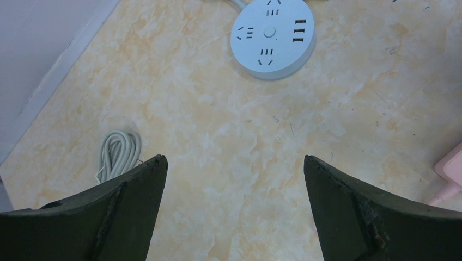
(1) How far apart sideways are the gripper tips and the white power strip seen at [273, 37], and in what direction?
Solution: right by 4.8 cm
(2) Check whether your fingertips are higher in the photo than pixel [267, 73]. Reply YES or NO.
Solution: NO
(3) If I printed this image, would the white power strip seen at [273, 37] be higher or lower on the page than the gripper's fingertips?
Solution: higher
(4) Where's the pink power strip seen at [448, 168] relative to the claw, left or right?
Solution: right
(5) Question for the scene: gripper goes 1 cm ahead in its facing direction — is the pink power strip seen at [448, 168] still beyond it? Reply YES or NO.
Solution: YES
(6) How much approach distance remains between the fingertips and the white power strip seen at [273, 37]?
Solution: 19.7 cm
